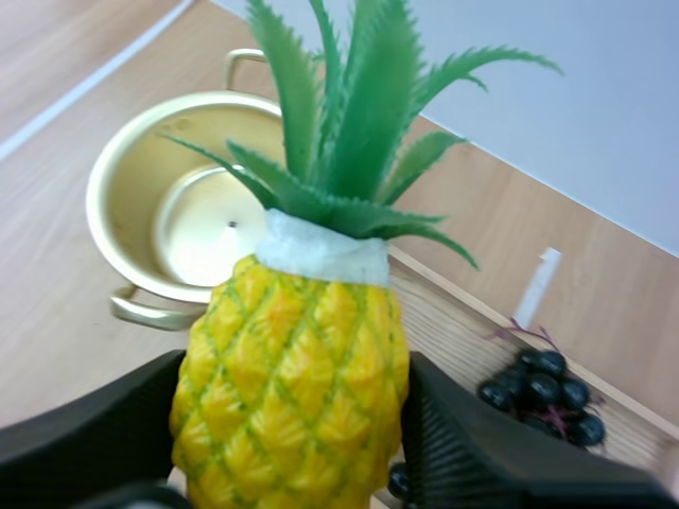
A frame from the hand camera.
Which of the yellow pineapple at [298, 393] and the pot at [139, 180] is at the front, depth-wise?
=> That's the yellow pineapple.
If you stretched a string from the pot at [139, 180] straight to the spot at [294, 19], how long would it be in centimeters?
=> roughly 22.3 cm
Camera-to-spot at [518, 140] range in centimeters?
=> Looks like 35.8 cm.
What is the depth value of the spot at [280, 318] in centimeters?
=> It's 8.7 cm away.
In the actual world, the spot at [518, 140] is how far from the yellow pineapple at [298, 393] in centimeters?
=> About 34.5 cm apart.
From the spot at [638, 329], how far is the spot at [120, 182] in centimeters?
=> Around 41.0 cm, point to point.
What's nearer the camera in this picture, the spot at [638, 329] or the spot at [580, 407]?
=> Should be the spot at [580, 407].
